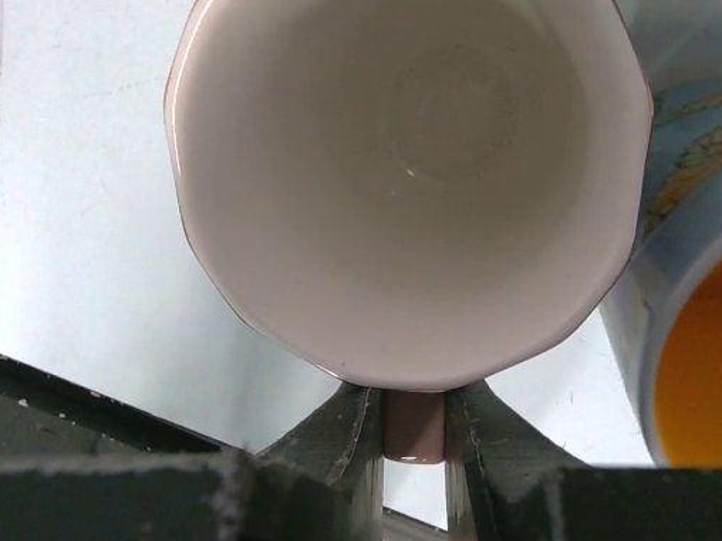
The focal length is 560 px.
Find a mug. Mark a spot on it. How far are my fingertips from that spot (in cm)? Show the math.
Where the fingertips would meet: pixel (416, 358), depth ≈ 14.9 cm
Mug: pixel (407, 185), depth ≈ 10.9 cm
Forward = object depth - fingertip depth = 10.9 - 14.9 = -4.0 cm
Right of the fingertips ≈ -0.2 cm
Down from the fingertips ≈ -3.8 cm
Straight-line distance = sqrt(forward^2 + right^2 + down^2) = sqrt((-4.0)^2 + (-0.2)^2 + (-3.8)^2) = 5.5 cm
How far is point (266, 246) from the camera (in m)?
0.104
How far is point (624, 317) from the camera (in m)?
0.118
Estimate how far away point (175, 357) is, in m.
0.261
